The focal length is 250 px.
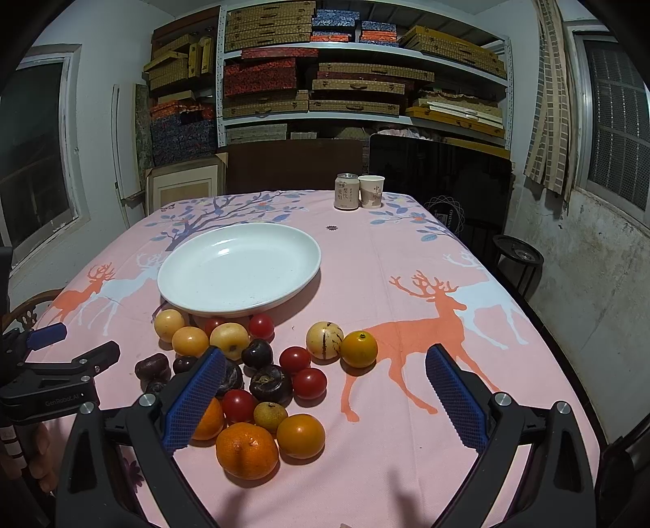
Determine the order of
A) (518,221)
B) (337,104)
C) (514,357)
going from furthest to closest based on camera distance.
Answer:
(518,221)
(337,104)
(514,357)

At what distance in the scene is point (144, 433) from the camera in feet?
0.15

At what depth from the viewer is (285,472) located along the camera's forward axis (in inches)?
5.90

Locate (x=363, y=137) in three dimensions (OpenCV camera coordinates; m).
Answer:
(0.230, -0.867, 1.367)

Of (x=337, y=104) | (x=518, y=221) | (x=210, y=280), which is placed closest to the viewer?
(x=210, y=280)

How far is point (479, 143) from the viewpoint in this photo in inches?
47.65

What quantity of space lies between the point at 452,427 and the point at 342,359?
13.4 cm

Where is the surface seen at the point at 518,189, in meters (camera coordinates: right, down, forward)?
(1.323, -0.603, 1.270)

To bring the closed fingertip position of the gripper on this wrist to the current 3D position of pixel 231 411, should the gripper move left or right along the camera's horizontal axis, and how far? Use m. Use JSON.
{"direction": "left", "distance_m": 0.080}

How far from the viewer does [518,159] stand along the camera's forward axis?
47.23 inches

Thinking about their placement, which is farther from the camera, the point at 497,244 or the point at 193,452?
the point at 497,244

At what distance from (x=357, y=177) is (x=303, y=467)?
0.63 m

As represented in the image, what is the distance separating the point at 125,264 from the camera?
39.6 cm

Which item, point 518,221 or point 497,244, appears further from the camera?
point 518,221

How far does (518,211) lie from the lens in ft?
4.28

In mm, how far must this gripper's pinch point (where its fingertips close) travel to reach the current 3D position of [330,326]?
125

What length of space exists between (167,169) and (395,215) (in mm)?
1552

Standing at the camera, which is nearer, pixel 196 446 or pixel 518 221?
pixel 196 446

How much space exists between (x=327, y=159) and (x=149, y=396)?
149.4 cm

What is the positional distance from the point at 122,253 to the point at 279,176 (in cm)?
113.1

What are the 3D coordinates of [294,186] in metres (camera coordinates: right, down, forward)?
(-0.192, -0.546, 1.430)

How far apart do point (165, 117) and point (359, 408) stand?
2.00 metres

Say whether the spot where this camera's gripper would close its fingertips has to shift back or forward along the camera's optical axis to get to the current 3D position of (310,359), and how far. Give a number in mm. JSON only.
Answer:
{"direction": "forward", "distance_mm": 104}

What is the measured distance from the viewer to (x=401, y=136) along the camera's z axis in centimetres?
120.5

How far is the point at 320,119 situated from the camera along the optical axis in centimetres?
128.9

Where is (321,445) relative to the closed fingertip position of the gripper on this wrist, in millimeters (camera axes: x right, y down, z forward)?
(-5, 90, 28)

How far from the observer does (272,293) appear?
0.33 m
